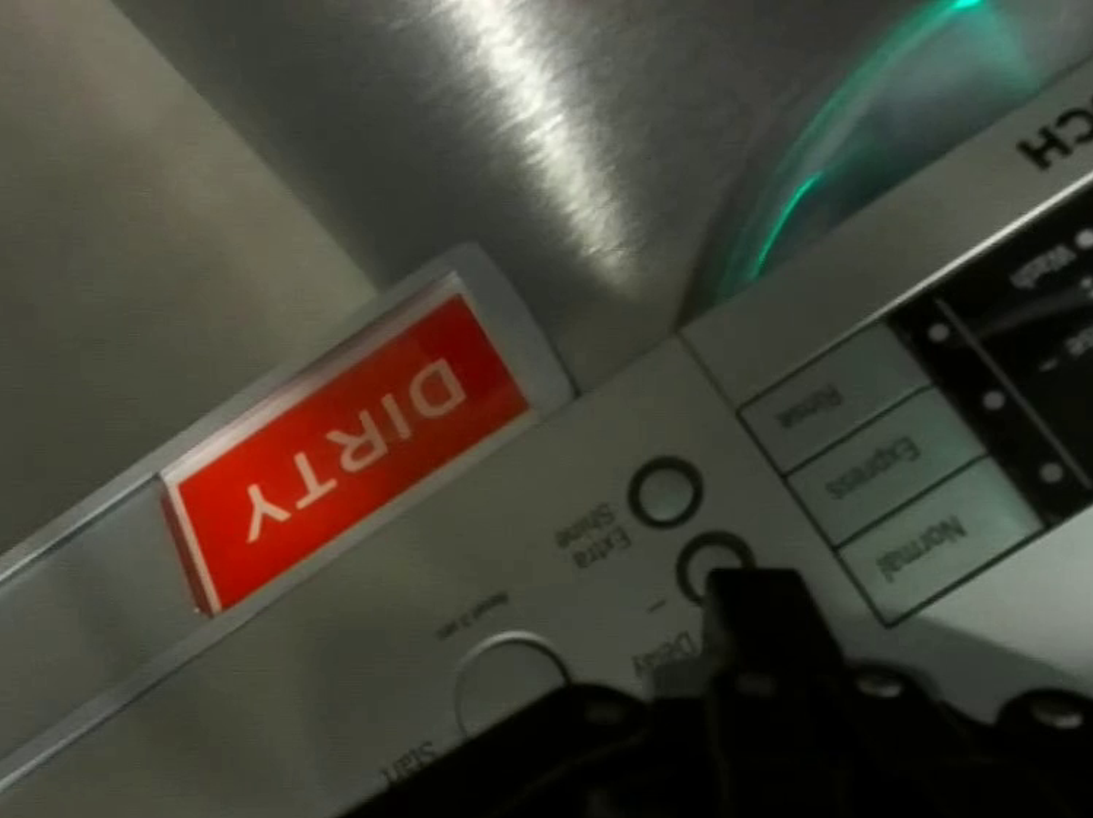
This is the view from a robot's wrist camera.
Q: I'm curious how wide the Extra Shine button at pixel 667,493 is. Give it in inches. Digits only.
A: 0.5
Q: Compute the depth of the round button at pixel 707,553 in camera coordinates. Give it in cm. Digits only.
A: 18.0
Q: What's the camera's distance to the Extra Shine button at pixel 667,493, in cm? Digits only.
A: 18.5
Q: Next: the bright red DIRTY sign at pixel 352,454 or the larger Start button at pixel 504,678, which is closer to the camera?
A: larger Start button
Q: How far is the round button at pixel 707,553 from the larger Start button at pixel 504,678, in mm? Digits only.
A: 41
